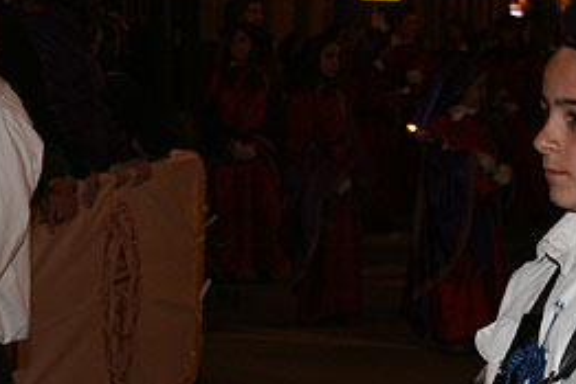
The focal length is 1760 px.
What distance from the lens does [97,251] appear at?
725 cm

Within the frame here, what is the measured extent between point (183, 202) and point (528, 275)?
5.53 m

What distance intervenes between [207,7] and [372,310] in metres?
23.4

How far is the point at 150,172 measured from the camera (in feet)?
26.1

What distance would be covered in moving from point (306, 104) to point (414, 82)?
4261 millimetres

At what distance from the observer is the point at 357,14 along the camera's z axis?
45.2 metres

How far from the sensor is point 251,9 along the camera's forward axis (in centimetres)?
1420

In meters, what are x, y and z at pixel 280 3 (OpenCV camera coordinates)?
(-0.18, -4.35, 40.73)

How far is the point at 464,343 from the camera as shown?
466 inches

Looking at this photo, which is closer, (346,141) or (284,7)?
(346,141)

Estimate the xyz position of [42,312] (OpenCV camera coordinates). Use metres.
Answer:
(-0.92, 0.46, 6.58)

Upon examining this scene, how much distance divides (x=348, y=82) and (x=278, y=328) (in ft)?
13.7

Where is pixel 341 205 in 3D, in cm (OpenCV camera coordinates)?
(42, 10, 1368)

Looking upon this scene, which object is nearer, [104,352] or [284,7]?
[104,352]

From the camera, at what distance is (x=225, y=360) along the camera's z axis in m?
11.4

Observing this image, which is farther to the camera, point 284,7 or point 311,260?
point 284,7

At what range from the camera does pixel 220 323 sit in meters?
13.0

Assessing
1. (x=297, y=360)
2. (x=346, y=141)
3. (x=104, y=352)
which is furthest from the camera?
(x=346, y=141)

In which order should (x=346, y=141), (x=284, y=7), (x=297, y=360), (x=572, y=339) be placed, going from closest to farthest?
1. (x=572, y=339)
2. (x=297, y=360)
3. (x=346, y=141)
4. (x=284, y=7)

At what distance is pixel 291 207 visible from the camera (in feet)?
45.7

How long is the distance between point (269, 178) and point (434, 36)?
158ft

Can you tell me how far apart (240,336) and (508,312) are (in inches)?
372

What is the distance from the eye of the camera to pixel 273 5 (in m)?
40.3
